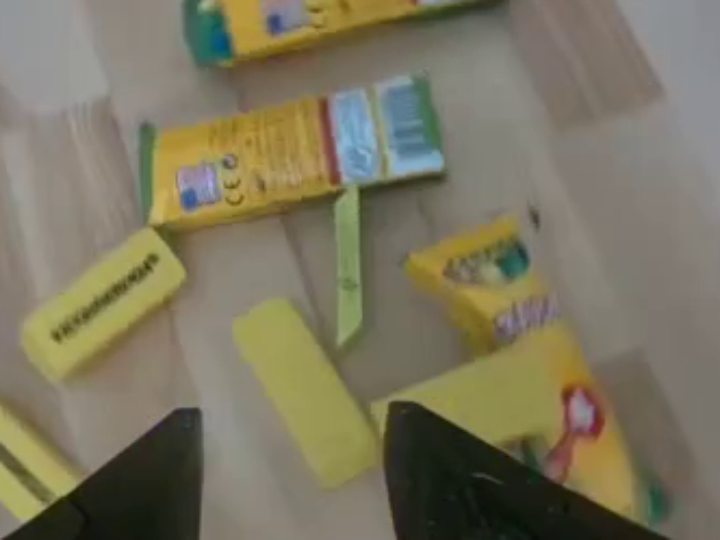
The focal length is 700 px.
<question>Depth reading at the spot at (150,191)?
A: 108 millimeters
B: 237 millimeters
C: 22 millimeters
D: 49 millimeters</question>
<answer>B</answer>
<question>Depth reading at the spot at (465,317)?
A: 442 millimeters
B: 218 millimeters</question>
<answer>B</answer>
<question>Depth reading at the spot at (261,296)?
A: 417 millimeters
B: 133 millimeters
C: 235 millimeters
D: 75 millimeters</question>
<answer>C</answer>
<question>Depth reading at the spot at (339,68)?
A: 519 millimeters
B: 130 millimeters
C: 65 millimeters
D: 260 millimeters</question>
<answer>D</answer>
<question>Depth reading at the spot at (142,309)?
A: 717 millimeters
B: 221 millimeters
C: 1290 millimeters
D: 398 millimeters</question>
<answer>B</answer>
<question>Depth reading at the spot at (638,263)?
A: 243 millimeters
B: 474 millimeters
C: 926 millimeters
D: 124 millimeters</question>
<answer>A</answer>
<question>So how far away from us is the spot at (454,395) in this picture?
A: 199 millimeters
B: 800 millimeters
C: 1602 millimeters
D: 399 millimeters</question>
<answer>A</answer>
